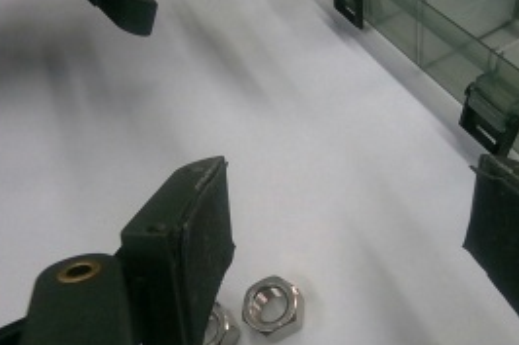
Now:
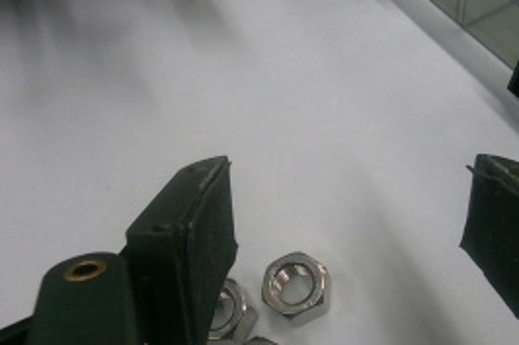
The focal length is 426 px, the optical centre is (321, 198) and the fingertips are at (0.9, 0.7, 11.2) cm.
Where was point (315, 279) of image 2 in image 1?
[289, 300]
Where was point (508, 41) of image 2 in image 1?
[458, 83]
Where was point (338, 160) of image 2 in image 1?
[311, 191]
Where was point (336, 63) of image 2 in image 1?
[310, 102]
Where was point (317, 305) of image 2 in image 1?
[290, 322]
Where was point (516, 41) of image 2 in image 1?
[464, 83]
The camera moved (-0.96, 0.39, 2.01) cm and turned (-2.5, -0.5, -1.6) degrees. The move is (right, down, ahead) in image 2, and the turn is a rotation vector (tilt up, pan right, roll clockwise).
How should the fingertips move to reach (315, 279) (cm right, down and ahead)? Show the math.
In image 1: (289, 300)
Lens distortion: small
Without the rotation = (289, 300) rotated by (2.5, 0.5, 1.6) degrees = (290, 280)
Shift in x = 290 - 315 = -25 px
Pixels from centre = 290 - 321 = -31 px
Depth = (focal length * move right - pixels from centre * move ahead) / shift = (426 * (-0.96) - (-31) * 2.01) / (-25) = (-408.96 - (-62.31)) / (-25) = -346.65 / (-25) = 13.9 cm
Right of the camera = (x - centre x) * depth / focal length = (315 - 321) * 13.9 / 426 = -0.2 cm
Down from the camera = (y - centre y) * depth / focal length = (279 - 198) * 13.9 / 426 = 2.6 cm
From the fingertips = (right, down, depth) - fingertips = (-0.2, 2.6, 13.9) - (0.9, 0.7, 11.2) = (-1.1, 1.9, 2.7) cm
If I closed now, would that point be between the fingertips? no
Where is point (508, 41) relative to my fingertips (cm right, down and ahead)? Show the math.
In image 1: (458, 83)
Lens distortion: small
Without the rotation = (458, 83) rotated by (2.5, 0.5, 1.6) degrees = (467, 66)
Shift in x = 467 - 508 = -41 px
Pixels from centre = 467 - 321 = 146 px
Depth = (focal length * move right - pixels from centre * move ahead) / shift = (426 * (-0.96) - 146 * 2.01) / (-41) = (-408.96 - 293.46) / (-41) = -702.42 / (-41) = 17.1 cm
Right of the camera = (x - centre x) * depth / focal length = (508 - 321) * 17.1 / 426 = 7.5 cm
Down from the camera = (y - centre y) * depth / focal length = (41 - 198) * 17.1 / 426 = -6.3 cm
From the fingertips = (right, down, depth) - fingertips = (7.5, -6.3, 17.1) - (0.9, 0.7, 11.2) = (6.6, -7.0, 5.9) cm
If I closed now, would that point be between the fingertips? no
